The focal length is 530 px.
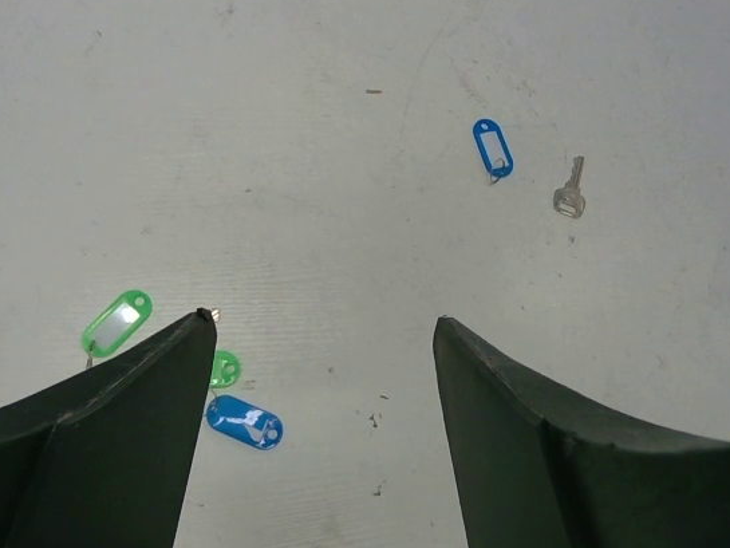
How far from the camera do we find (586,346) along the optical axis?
1.254 ft

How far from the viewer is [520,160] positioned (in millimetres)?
407

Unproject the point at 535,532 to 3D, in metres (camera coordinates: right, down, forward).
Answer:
(0.024, 0.036, 0.074)

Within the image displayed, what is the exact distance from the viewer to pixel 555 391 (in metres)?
0.09

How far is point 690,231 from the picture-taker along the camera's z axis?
42.3 centimetres

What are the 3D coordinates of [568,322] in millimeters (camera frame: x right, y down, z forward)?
(145, 34, 384)

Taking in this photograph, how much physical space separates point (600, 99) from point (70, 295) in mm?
424

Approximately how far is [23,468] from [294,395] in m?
0.28

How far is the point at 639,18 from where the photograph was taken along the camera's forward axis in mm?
465

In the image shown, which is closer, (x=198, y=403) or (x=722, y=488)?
(x=722, y=488)

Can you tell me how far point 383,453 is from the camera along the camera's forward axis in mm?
337

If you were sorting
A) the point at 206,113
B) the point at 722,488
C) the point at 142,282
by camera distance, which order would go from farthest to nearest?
the point at 206,113 → the point at 142,282 → the point at 722,488

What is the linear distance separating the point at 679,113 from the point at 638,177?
3.10 inches

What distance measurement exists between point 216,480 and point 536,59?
1.297ft

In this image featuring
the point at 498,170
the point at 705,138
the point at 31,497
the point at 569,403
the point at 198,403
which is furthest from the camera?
the point at 705,138

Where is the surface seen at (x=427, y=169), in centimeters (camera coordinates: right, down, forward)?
(4.6, -7.7, 38.9)

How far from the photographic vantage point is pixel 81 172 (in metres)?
0.34

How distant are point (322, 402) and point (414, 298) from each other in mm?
94

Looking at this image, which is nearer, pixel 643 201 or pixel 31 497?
pixel 31 497

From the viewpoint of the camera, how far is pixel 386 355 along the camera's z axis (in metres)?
0.35

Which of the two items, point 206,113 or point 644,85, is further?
point 644,85

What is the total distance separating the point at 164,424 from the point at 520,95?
1.289 feet

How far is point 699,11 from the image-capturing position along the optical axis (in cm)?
48.1
